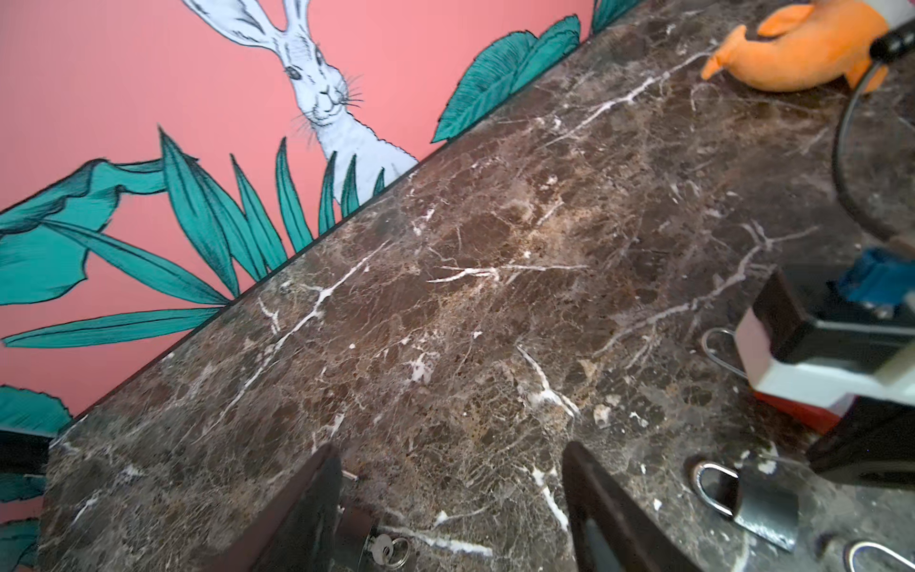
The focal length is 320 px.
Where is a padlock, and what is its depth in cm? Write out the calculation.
Position in the image: (764, 511)
Endpoints: (736, 523), (759, 477)
Apparent size = √((759 − 736)² + (523 − 477)²) = 51 px
Actual size ≈ 3.1 cm
Depth = focal length × actual size ÷ apparent size = 320 × 3.1 ÷ 51 = 19.5 cm
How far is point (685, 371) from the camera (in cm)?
25.4
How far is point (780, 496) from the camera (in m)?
0.197
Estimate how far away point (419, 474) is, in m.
0.264
